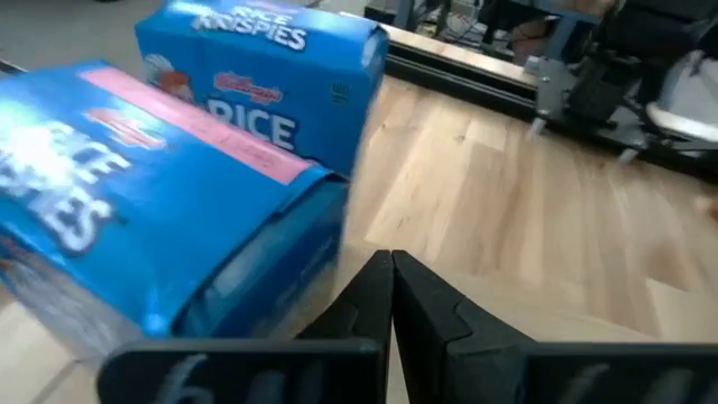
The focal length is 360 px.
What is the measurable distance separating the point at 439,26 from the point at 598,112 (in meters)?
2.331

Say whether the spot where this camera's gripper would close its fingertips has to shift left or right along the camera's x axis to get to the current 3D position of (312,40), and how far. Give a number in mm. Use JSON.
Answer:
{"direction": "left", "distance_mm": 24}

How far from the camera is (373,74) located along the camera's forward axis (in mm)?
110

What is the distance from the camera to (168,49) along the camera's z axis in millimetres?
108

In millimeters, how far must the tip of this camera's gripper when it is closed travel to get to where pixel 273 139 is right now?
58

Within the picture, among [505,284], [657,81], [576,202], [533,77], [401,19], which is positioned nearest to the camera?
[505,284]

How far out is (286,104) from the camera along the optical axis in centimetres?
11.2

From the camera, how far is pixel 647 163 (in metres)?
0.432

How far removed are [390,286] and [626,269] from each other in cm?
30.9

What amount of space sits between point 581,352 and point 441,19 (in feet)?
9.480

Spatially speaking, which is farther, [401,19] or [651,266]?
[401,19]

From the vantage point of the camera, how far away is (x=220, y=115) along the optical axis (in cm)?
12.0

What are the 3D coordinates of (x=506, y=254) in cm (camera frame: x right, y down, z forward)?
(11.6, 4.0, 29.0)

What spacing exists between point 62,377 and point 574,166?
46.4cm

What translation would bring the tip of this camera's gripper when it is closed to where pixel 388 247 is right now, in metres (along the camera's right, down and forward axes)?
(0.011, 0.013, 0.166)

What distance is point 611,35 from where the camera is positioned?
0.372 meters

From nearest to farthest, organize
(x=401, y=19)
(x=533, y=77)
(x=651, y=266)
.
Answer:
(x=651, y=266), (x=533, y=77), (x=401, y=19)

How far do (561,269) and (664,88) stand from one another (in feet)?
0.956

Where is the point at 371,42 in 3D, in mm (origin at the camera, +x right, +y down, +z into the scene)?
(3, -51, 113)

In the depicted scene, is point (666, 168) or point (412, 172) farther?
point (666, 168)

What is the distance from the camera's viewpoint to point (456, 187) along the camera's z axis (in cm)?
34.0

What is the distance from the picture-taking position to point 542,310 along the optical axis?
0.664ft

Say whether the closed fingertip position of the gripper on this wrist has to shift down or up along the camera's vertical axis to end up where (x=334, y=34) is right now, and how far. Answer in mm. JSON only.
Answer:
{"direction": "up", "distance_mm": 70}

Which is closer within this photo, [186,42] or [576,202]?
[186,42]

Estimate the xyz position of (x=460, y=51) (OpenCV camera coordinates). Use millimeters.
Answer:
(159, -245, 578)

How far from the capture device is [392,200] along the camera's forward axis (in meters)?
0.314

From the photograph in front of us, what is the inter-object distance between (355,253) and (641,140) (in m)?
0.378
